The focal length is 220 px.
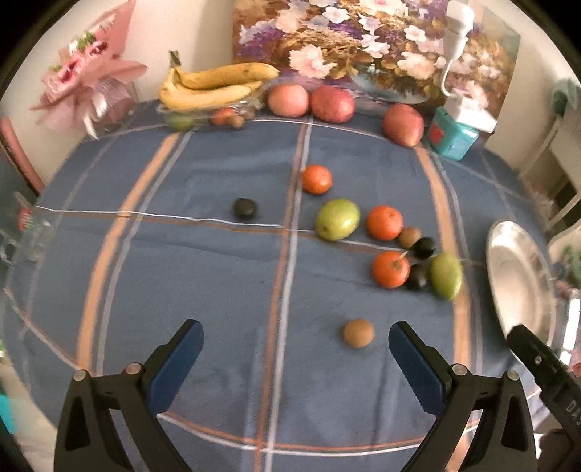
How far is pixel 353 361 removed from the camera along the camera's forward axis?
0.183m

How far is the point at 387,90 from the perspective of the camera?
0.324 metres

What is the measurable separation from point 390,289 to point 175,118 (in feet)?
1.360

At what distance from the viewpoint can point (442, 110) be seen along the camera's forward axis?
0.956ft

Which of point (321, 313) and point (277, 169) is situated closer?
point (321, 313)

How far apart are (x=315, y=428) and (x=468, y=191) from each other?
1.377 feet

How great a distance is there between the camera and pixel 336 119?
0.334 m

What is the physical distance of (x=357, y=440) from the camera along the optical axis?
0.147 meters

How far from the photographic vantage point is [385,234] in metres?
0.226

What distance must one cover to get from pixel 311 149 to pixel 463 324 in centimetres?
30.9

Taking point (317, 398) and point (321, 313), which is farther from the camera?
point (321, 313)

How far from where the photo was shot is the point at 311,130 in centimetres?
32.4

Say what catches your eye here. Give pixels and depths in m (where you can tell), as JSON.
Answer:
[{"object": "green mango", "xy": [446, 274], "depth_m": 0.199}, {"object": "teal box", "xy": [452, 138], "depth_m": 0.296}, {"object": "pink bouquet", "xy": [90, 86]}, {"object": "large steel dish", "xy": [520, 279]}, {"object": "glass mug", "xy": [25, 232]}, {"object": "brown kiwi", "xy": [358, 333], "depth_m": 0.180}]

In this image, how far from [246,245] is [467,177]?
0.418m

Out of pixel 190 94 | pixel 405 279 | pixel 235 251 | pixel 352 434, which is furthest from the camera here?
pixel 190 94

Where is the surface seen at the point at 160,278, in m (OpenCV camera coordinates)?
(-0.141, 0.025, 0.207)

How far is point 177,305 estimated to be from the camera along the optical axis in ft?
0.644

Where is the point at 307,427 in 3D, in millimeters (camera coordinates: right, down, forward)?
(12, 151, 153)
